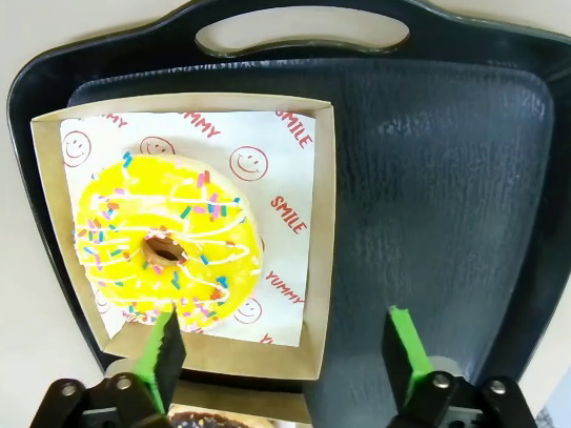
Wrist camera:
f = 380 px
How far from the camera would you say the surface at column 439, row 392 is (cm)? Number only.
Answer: 8.6
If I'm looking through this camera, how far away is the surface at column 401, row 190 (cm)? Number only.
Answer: 17.6
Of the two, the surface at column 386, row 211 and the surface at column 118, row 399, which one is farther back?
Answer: surface at column 386, row 211
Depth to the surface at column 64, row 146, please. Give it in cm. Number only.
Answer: 15.6
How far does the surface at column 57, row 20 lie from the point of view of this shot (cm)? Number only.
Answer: 15.0
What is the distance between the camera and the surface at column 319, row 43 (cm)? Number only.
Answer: 14.5
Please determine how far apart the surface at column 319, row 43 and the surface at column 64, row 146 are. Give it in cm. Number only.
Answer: 12.3
